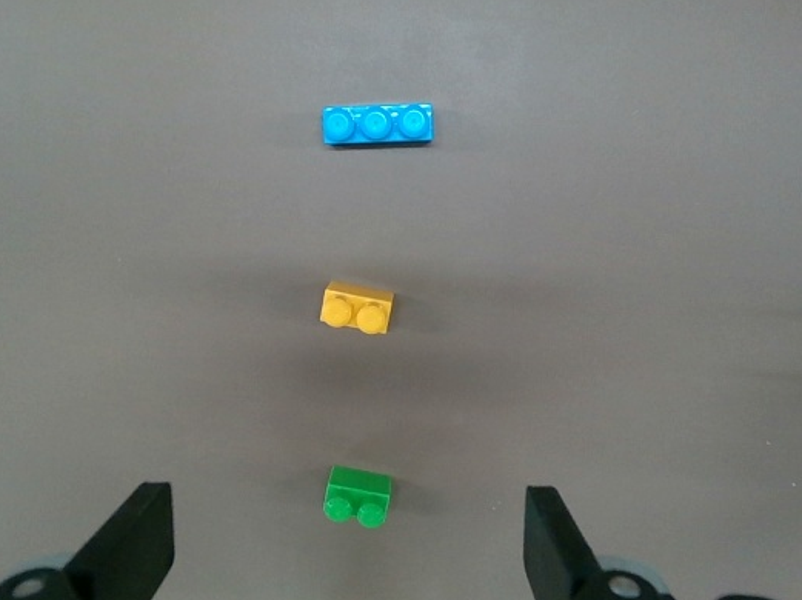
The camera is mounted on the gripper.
### Ranking the objects by how close they appear to the image's bottom edge, closest first, does the blue three-stud brick at (377, 126) rank above the yellow block at (356, 308)?
no

### If you slide a sheet of paper up over the printed photo from its bottom edge, which of the green brick at (359, 496) or the blue three-stud brick at (377, 126) gets hidden first?
the green brick

